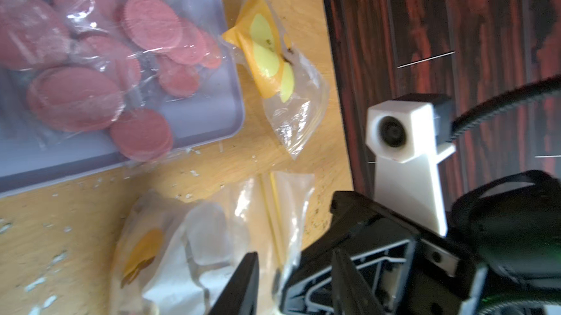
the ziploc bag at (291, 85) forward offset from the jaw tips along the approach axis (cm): 23
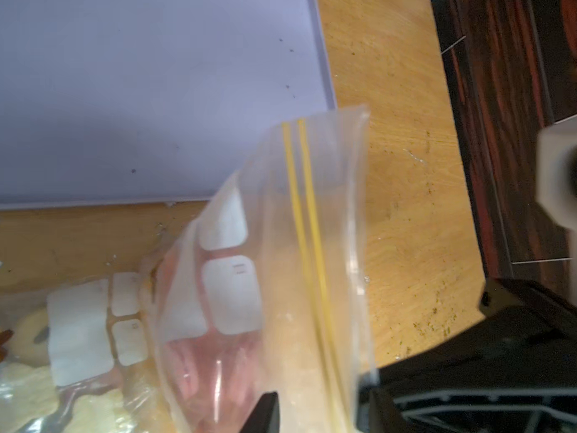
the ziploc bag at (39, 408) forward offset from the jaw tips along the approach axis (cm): 3
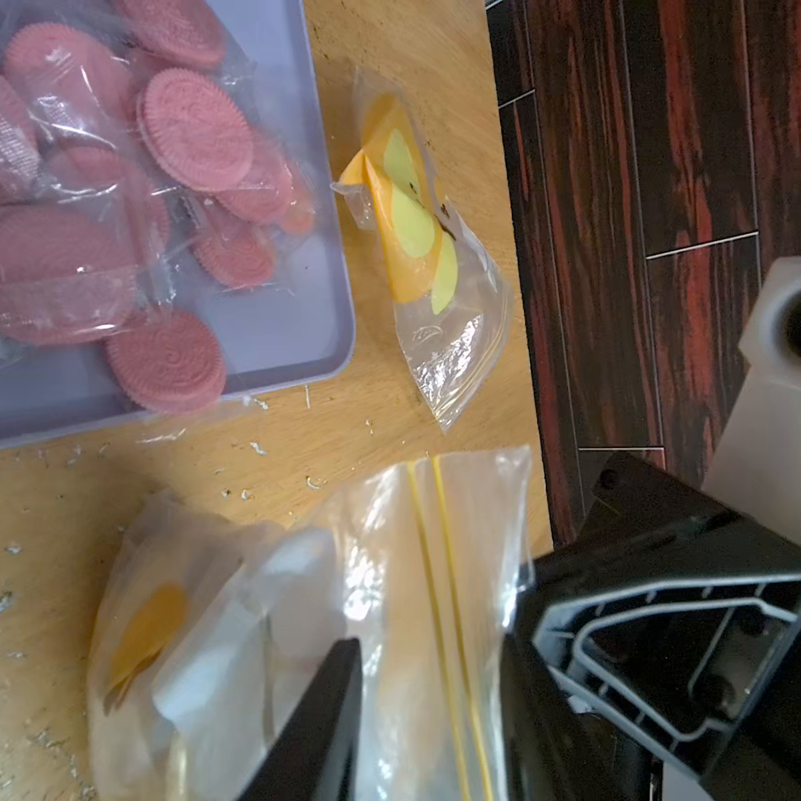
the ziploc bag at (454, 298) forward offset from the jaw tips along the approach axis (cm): 25
